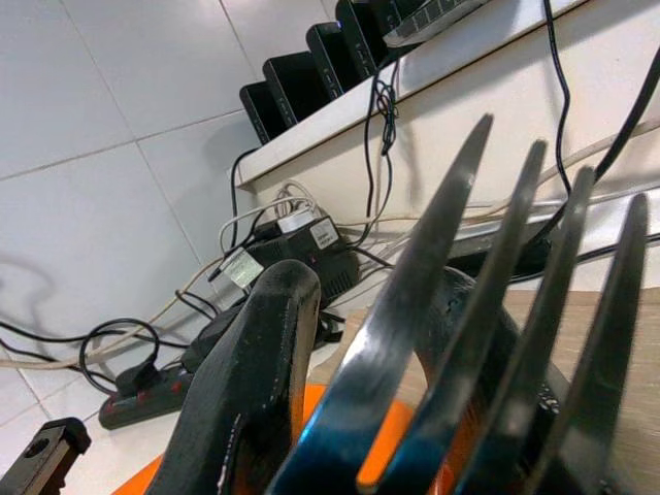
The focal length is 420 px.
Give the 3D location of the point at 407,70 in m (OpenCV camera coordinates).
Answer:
(0.081, -0.179, 0.430)

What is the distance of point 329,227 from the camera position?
1.910 feet

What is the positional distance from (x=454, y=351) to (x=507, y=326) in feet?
0.04

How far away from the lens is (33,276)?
22.22 inches

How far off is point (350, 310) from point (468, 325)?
1.445 ft

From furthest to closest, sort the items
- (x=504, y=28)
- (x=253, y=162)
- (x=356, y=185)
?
(x=253, y=162)
(x=356, y=185)
(x=504, y=28)

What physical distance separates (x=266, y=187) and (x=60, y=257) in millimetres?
338

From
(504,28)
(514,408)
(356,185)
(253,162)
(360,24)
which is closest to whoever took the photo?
(514,408)

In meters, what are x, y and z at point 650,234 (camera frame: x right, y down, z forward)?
(0.262, -0.006, 0.335)

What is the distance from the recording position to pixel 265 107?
0.72m

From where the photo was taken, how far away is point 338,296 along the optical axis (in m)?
0.57

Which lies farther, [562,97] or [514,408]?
[562,97]

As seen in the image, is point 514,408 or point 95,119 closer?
point 514,408

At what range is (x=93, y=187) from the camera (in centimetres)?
62.8

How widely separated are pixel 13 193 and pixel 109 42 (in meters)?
0.29

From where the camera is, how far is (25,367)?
1.793ft

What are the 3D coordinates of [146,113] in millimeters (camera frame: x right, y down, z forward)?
(-310, -215, 691)

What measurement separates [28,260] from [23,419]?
20.9 centimetres

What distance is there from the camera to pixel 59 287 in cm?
58.1

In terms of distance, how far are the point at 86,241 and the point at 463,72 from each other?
1.846 feet

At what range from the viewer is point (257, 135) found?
740mm

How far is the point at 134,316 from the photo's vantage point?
63.2 cm

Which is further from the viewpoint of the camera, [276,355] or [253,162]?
[253,162]
